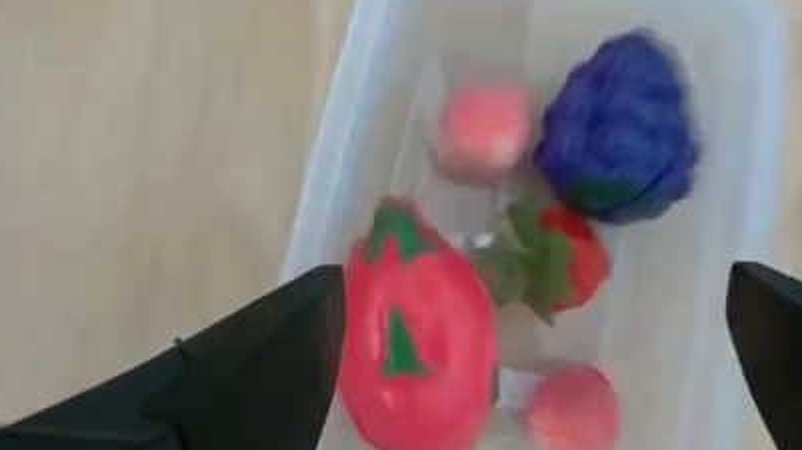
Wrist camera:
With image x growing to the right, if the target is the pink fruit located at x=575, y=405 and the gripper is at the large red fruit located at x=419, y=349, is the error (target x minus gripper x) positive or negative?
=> Positive
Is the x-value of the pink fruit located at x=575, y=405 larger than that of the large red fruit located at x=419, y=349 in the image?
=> Yes
